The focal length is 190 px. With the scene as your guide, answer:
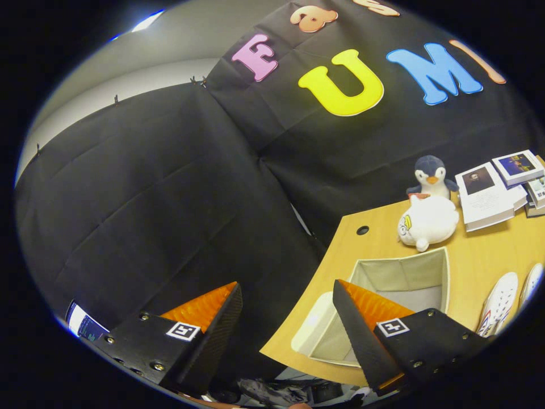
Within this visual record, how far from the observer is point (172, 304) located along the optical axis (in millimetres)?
589

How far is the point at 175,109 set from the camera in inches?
32.50

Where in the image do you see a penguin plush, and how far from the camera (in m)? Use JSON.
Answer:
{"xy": [430, 176], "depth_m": 0.397}

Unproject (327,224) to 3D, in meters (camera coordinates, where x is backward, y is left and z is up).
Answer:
(-1.104, -0.336, -0.137)

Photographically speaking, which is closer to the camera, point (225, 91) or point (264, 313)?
point (264, 313)

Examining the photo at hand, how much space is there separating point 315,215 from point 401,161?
0.63m

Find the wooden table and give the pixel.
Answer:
(479,261)

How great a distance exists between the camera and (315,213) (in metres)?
1.11

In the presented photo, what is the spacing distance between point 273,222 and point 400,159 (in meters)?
0.73

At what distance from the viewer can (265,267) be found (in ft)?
2.91

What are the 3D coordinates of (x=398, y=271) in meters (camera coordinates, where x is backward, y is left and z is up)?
(-0.292, -0.255, -0.156)

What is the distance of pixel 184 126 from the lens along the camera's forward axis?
841 millimetres

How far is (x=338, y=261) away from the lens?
0.64 m

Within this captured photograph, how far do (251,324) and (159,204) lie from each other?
0.77 m

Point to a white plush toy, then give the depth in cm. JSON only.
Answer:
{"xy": [428, 221], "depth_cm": 36.1}

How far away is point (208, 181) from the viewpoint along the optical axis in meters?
0.85

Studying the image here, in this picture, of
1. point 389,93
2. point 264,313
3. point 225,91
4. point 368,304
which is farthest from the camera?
point 225,91

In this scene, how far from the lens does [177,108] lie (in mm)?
832

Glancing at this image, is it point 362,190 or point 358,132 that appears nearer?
point 358,132

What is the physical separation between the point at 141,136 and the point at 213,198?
545 mm
